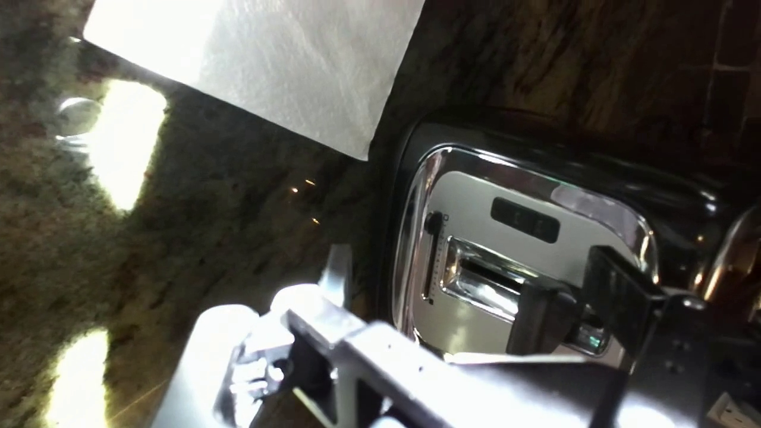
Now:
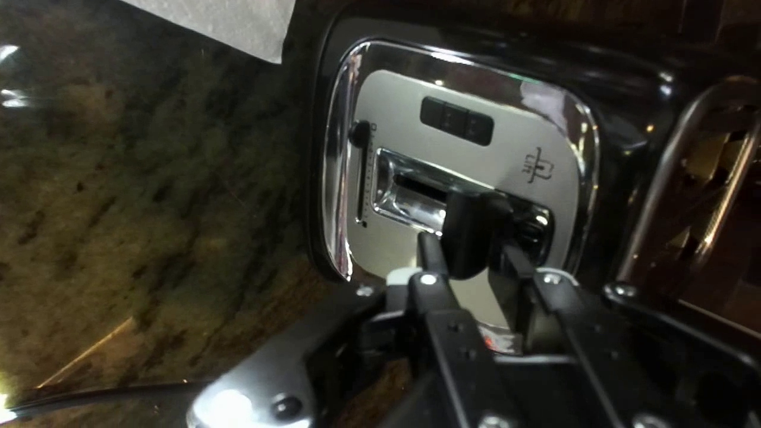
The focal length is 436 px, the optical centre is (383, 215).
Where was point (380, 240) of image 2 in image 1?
[446, 317]
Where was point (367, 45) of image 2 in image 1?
[444, 150]
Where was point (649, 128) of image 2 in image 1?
[699, 239]
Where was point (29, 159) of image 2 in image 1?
[170, 238]
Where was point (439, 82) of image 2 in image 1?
[509, 186]
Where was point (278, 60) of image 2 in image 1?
[365, 158]
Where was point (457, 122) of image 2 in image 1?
[525, 220]
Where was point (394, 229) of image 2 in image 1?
[460, 307]
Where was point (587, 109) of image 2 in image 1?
[642, 219]
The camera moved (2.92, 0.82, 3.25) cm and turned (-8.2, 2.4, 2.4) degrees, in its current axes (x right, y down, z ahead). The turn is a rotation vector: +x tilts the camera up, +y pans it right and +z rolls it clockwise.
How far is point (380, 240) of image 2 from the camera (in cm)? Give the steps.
Match in image 1: (446, 317)
Lens distortion: small
Corrected for the turn = (446, 317) rotated by (8.2, -2.4, -2.4) degrees = (429, 250)
Shift in x = 429 - 380 = 49 px
Pixels from centre = 429 - 383 = 46 px
Depth = (focal length · move right - pixels from centre · move ahead) / shift = (436 · 2.92 - 46 · 3.25) / 49 = (1273.12 - 149.5) / 49 = 1123.62 / 49 = 22.9 cm
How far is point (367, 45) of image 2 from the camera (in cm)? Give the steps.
Match in image 1: (444, 150)
Lens distortion: small
Corrected for the turn = (444, 150) rotated by (8.2, -2.4, -2.4) degrees = (423, 83)
Shift in x = 423 - 367 = 56 px
Pixels from centre = 423 - 383 = 40 px
Depth = (focal length · move right - pixels from centre · move ahead) / shift = (436 · 2.92 - 40 · 3.25) / 56 = (1273.12 - 130) / 56 = 1143.12 / 56 = 20.4 cm
